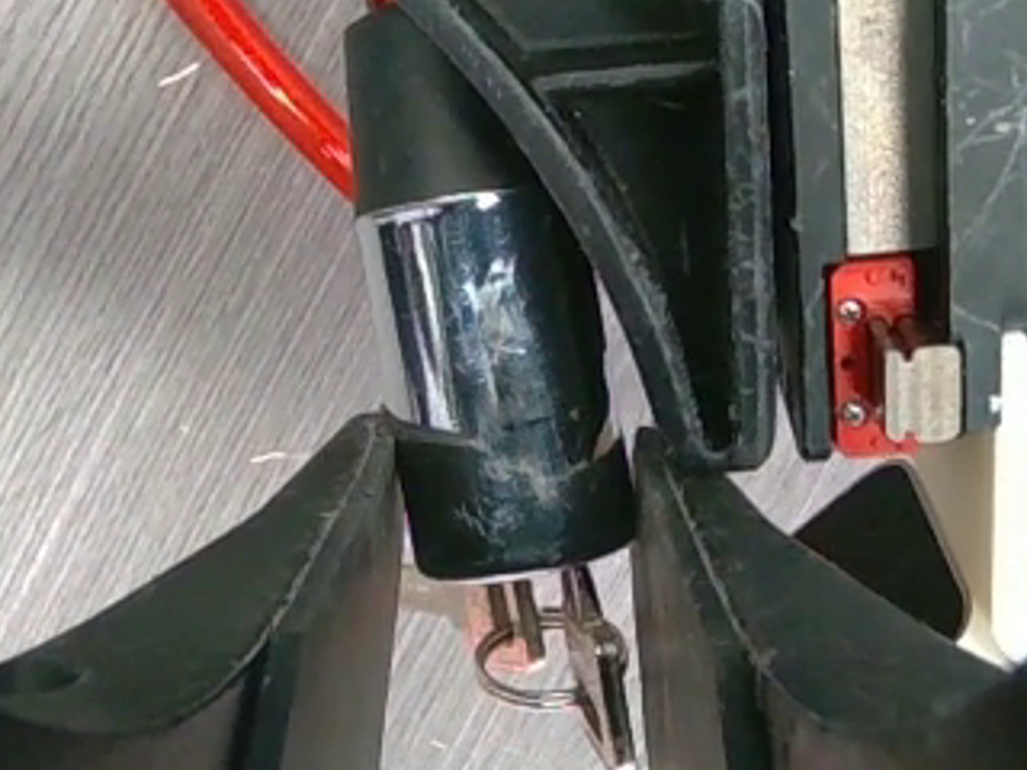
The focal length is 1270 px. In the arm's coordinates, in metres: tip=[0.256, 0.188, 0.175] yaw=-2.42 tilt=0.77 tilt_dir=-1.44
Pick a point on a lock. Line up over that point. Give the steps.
Lock: at (466, 338)
Where the gripper would land: (191, 212)
Offset right in the picture ≈ -0.012 m (measured in the arm's xy plane; from this camera angle, the point appears right of the landing spot)
Offset up in the picture ≈ 0.018 m (measured in the arm's xy plane; from this camera angle, the point appears below the landing spot)
Picture right, in the arm's axes = (cos(yaw), sin(yaw)) = (cos(-2.42), sin(-2.42)) = (-0.751, -0.661)
Picture up, in the arm's axes = (-sin(yaw), cos(yaw)) = (0.661, -0.751)
Move = offset right * picture right + offset up * picture up = -0.012 * (-0.751, -0.661) + 0.018 * (0.661, -0.751) = (0.021, -0.006) m
Target = tip + move = (0.256, 0.188) + (0.021, -0.006) = (0.277, 0.182) m
Length of the move = sqrt(0.021^2 + (-0.006)^2) = 0.022 m
Already lined up (within 0.02 m)? 0.022 >= 0.02, so no
